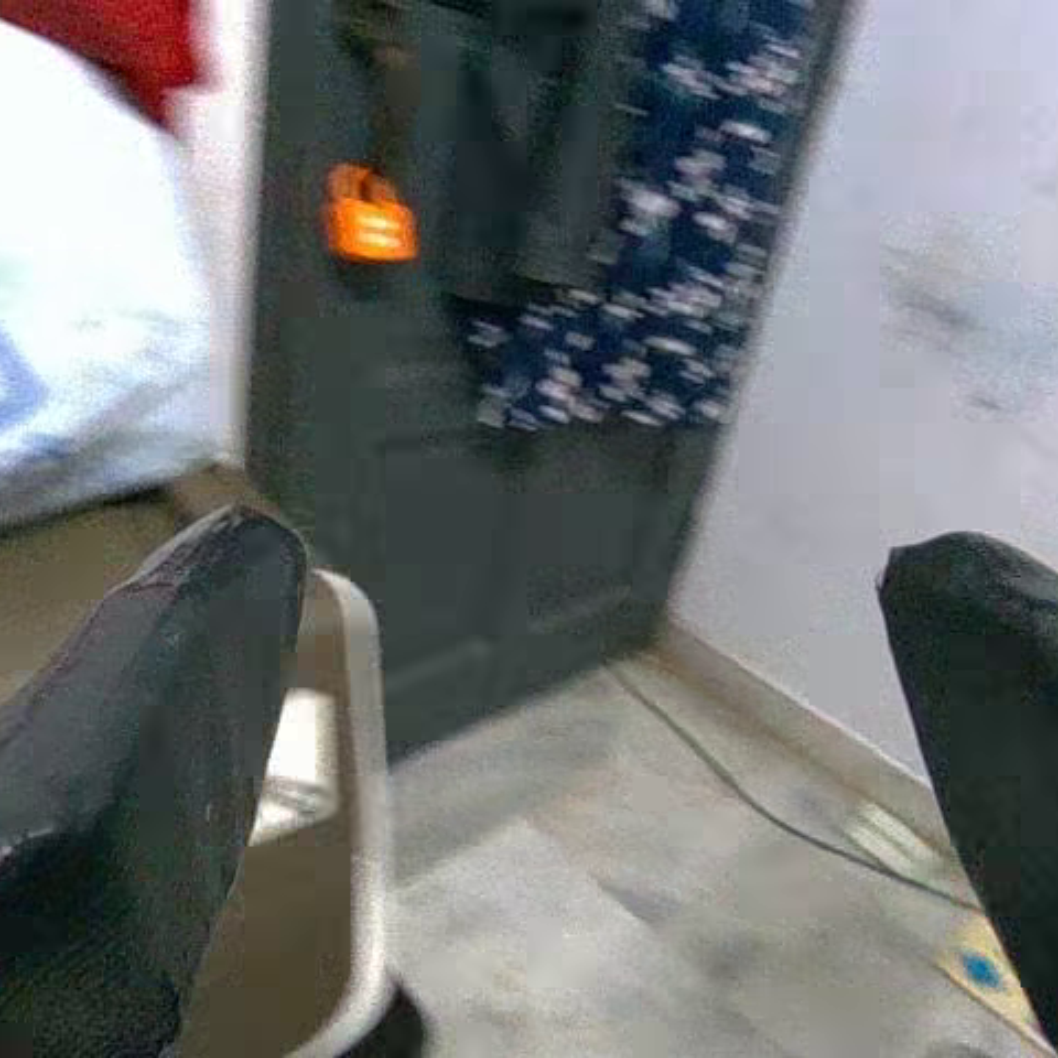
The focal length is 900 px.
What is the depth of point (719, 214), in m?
1.00
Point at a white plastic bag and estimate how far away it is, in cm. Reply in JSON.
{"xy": [14, 303], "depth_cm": 33.2}
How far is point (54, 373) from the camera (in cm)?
34.0
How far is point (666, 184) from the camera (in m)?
0.98
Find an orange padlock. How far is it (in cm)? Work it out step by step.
Location: (366, 219)
Edge pixels: (372, 175), (372, 261)
Span in the image = 261 − 175 = 86 px
True span ≈ 8.0 cm
Distance = focal length × true span / span in the image = 900 × 8.0 / 86 = 83.7 cm
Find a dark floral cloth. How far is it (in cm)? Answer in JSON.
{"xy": [646, 347], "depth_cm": 105.8}
